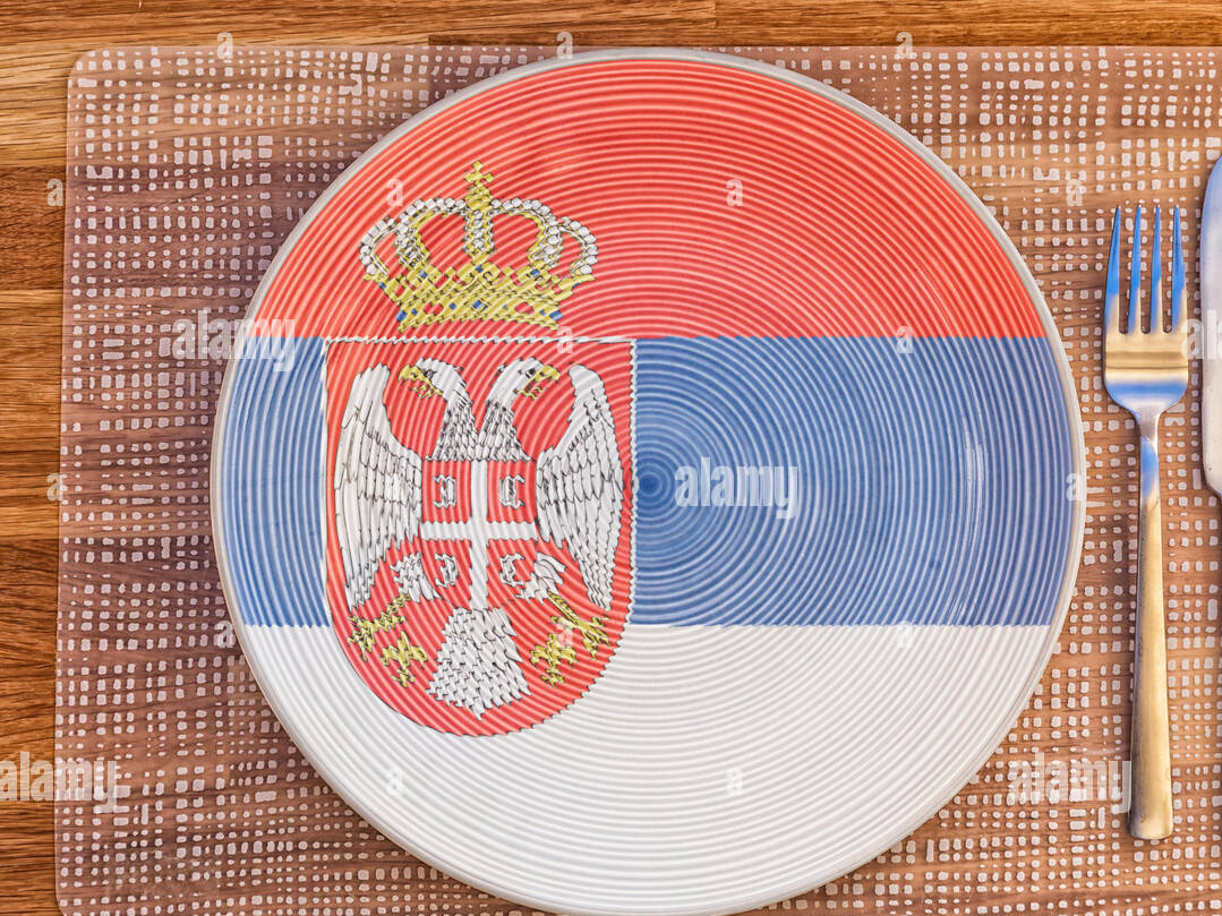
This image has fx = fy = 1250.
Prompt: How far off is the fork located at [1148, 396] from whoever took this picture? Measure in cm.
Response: Maybe 40.3 cm.

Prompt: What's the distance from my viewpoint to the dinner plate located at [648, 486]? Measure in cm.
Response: The camera is 40.6 cm from the dinner plate located at [648, 486].

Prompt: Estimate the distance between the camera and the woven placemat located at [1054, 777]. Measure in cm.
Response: 40.3 cm, roughly.

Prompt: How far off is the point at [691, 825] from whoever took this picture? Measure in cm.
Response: 39.5 cm or so.

